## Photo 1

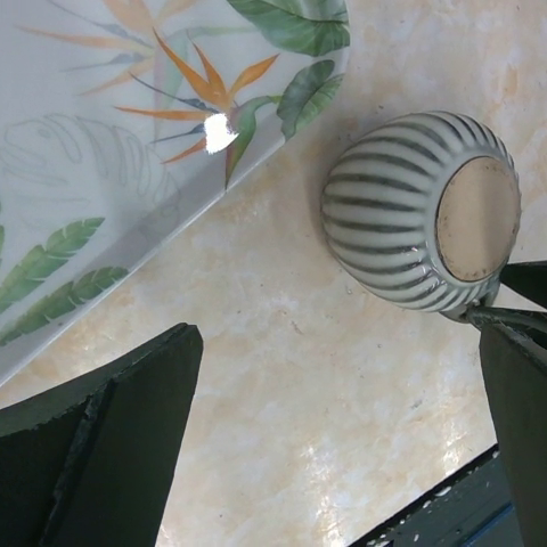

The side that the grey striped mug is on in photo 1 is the right.
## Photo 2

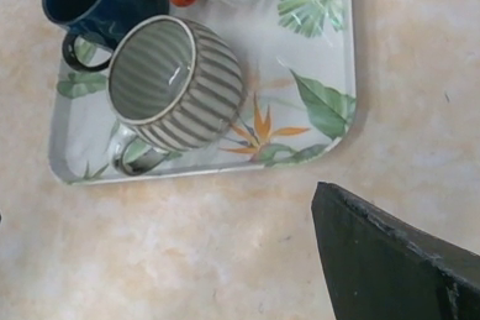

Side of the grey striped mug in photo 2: left.
